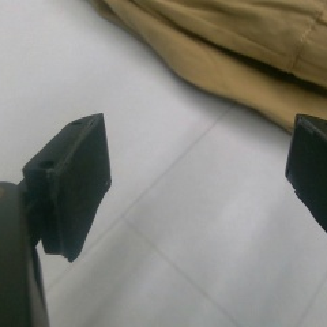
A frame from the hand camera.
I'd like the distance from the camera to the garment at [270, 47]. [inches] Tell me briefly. That's 6.5 in.
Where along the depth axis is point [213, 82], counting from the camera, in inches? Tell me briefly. It's 6.9 in away.
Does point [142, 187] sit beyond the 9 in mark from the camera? No
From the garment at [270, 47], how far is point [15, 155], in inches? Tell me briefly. The distance is about 6.0 in.
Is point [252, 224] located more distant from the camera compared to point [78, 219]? Yes
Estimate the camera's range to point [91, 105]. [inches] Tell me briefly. Depth: 6.8 in.
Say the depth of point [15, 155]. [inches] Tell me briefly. 6.2 in.
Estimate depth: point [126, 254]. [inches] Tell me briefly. I'd say 5.4 in.
